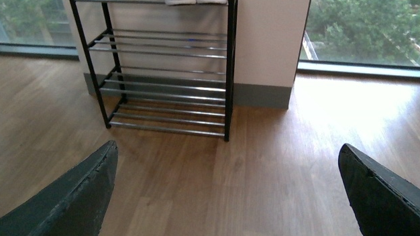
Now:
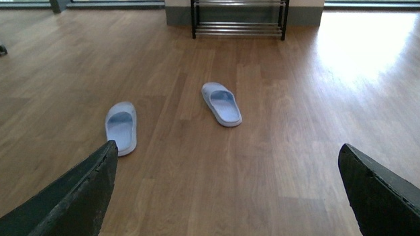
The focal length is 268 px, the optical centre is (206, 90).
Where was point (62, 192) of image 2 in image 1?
on the gripper
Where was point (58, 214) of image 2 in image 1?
on the gripper
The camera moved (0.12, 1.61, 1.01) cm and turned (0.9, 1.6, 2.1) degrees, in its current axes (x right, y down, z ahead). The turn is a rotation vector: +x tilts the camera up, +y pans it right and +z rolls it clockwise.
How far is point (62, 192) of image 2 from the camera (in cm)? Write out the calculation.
In image 1: it moves with the camera, so can't triangulate
Estimated depth ≈ 7.1 cm
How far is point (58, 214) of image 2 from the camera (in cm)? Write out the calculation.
In image 1: it moves with the camera, so can't triangulate
Estimated depth ≈ 6.5 cm
